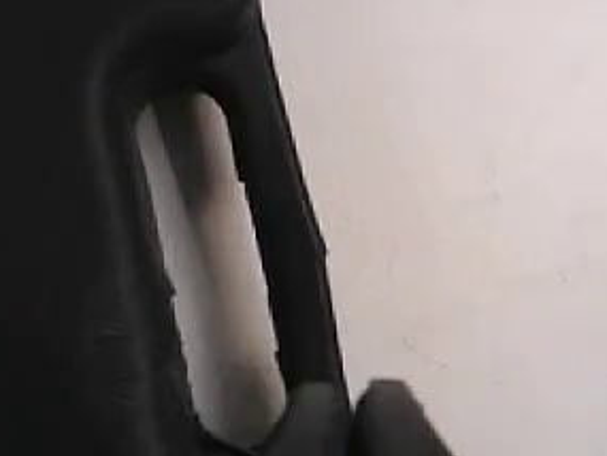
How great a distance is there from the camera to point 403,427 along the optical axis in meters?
0.103

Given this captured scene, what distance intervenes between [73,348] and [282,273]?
57mm

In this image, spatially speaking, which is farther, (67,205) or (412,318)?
(412,318)

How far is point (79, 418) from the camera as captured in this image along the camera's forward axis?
9.09 inches

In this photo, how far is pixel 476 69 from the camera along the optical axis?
1.031 ft

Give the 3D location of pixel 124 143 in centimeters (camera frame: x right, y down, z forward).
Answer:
(-4.1, -2.0, 24.5)

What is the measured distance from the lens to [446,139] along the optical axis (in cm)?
31.1

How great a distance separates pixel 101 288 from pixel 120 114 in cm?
4.1

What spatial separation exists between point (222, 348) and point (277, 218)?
0.050 m

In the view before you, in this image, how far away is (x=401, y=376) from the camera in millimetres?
301

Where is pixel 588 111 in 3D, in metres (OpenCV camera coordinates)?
(0.087, -0.036, 0.317)

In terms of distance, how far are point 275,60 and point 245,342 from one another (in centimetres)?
8.2

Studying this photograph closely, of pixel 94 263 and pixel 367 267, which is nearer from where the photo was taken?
pixel 94 263

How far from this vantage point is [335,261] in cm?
30.2

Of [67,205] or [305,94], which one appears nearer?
[67,205]

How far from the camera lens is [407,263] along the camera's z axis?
0.305 metres

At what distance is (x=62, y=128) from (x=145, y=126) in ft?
0.198

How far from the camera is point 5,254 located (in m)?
0.234

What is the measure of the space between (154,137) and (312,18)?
0.059 metres

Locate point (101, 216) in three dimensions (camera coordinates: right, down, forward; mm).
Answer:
(-45, -3, 238)

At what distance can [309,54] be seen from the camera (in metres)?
0.309
